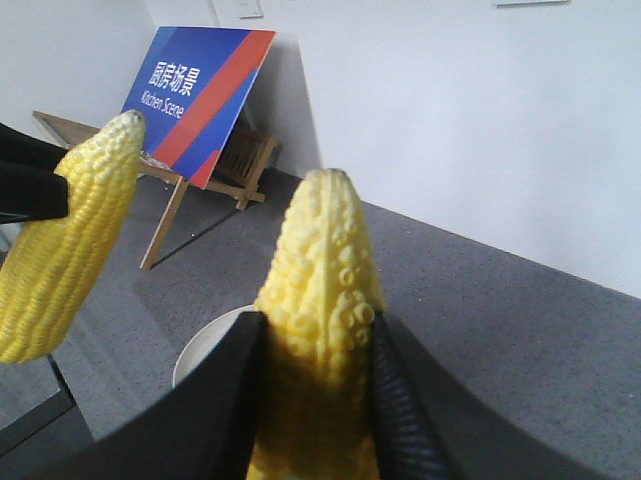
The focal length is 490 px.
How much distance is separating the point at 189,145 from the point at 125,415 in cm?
49.3

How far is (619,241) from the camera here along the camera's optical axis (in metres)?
0.604

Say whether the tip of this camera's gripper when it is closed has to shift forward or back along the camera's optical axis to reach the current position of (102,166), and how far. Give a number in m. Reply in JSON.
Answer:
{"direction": "forward", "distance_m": 0.134}

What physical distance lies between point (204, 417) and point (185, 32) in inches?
46.65

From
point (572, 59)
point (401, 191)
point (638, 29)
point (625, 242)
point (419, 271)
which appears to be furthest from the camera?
point (401, 191)

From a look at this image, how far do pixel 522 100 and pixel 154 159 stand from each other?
721 mm

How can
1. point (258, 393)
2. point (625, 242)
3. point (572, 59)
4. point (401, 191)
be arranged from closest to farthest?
point (258, 393) → point (572, 59) → point (625, 242) → point (401, 191)

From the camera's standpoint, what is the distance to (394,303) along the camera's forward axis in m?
0.724

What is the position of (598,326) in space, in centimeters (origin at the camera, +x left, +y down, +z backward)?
(-33.6, 12.4, -60.4)

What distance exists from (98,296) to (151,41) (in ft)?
2.337

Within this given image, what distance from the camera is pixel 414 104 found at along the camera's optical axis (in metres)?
0.747

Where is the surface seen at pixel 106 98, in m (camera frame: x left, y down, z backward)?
(0.547, -0.324, -1.274)

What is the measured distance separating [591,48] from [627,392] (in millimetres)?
362

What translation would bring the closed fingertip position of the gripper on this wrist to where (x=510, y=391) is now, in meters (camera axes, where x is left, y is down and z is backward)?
(-0.213, 0.158, -0.442)

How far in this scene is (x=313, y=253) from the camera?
0.110 m

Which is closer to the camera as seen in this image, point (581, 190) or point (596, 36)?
point (596, 36)

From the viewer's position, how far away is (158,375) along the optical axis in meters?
0.722

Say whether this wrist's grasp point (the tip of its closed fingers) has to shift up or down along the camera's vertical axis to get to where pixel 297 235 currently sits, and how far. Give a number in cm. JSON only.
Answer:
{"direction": "up", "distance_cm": 2.8}

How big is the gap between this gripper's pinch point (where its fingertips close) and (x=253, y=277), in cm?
76.0

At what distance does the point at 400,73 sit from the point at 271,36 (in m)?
0.253

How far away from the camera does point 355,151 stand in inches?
36.56

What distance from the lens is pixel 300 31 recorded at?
2.842ft

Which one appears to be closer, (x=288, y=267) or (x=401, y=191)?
(x=288, y=267)

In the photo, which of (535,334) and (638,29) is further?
(535,334)

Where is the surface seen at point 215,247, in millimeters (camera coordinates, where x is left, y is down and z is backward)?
(207, 45, -979)

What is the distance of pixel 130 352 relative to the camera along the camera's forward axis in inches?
30.68

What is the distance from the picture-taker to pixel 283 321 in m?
0.108
